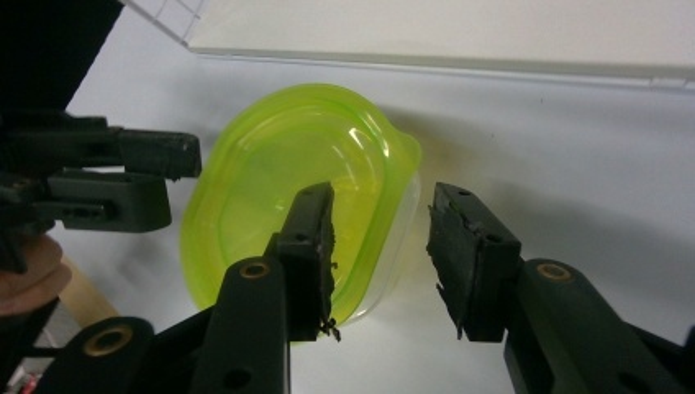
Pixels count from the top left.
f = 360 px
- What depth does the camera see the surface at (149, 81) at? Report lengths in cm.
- About 36.0 centimetres
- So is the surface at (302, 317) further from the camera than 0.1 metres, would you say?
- No
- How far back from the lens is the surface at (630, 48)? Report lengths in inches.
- About 5.4 inches
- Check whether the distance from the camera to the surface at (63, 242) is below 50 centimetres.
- Yes
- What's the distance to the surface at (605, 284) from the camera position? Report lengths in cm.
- About 13.0 centimetres
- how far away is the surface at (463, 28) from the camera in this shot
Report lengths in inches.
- About 7.0 inches
